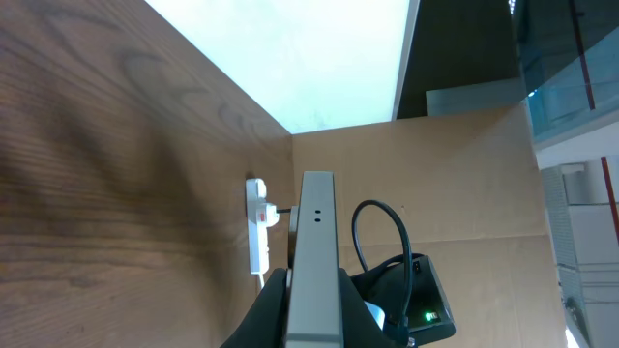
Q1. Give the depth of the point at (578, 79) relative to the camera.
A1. 262.2 centimeters

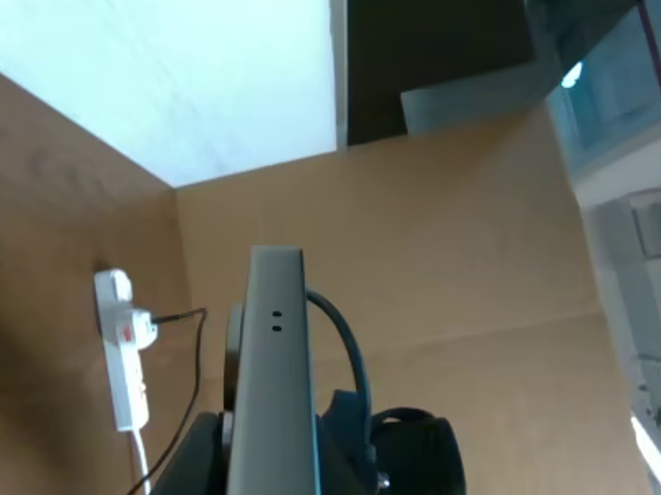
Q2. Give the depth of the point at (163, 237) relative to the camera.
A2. 99.7 centimeters

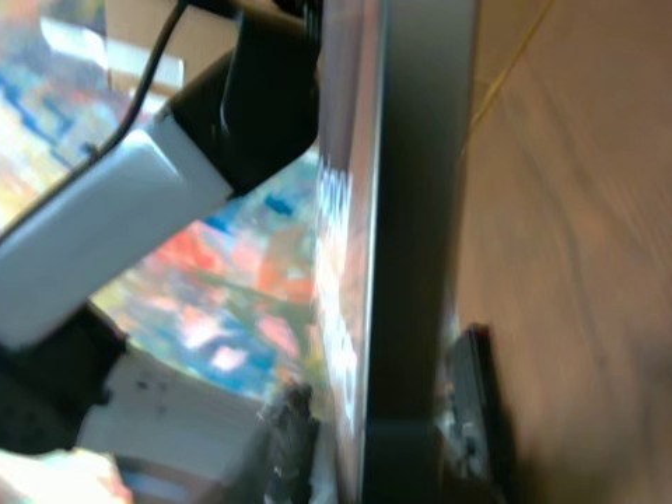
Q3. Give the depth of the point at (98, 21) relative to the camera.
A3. 73.2 centimeters

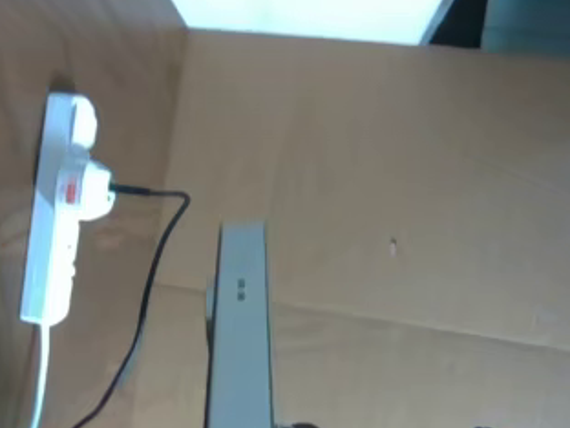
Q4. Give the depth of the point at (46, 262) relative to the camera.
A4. 49.9 centimeters

